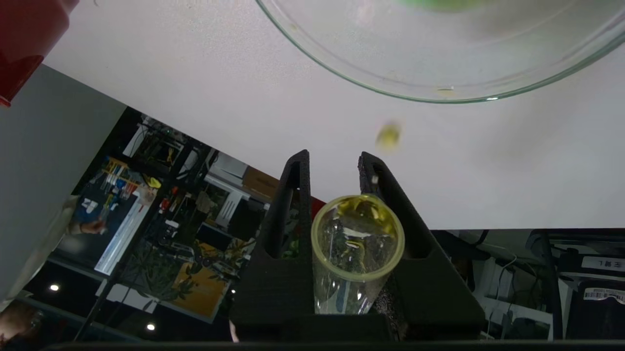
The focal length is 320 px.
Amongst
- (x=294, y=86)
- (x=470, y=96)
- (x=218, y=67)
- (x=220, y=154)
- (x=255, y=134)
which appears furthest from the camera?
(x=220, y=154)

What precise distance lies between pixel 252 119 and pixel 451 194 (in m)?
0.190

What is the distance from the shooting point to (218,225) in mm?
2833

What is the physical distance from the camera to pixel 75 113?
25.66 inches

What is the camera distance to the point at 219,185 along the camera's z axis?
2.830 meters

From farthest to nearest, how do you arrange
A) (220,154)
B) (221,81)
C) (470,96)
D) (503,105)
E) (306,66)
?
1. (220,154)
2. (221,81)
3. (306,66)
4. (503,105)
5. (470,96)

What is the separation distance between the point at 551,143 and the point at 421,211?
0.194 metres

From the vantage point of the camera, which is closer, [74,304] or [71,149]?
[71,149]

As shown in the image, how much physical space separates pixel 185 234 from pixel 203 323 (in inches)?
35.92

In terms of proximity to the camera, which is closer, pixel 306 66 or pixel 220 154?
pixel 306 66

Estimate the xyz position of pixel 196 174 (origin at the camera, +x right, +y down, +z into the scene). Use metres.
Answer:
(-0.749, 0.011, 2.079)

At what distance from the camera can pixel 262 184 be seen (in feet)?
8.149

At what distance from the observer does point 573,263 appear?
0.885 ft

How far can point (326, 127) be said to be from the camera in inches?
9.77

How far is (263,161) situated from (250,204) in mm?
2630

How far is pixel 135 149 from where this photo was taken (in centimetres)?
264.8

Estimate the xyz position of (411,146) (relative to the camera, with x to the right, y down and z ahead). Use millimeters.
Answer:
(71, -18, 218)

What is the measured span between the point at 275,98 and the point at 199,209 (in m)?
2.764

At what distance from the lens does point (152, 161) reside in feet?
8.778

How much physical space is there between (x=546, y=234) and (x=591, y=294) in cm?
5.3

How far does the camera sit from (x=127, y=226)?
295.4 centimetres

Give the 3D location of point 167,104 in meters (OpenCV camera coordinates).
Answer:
(-0.168, -0.081, 0.372)
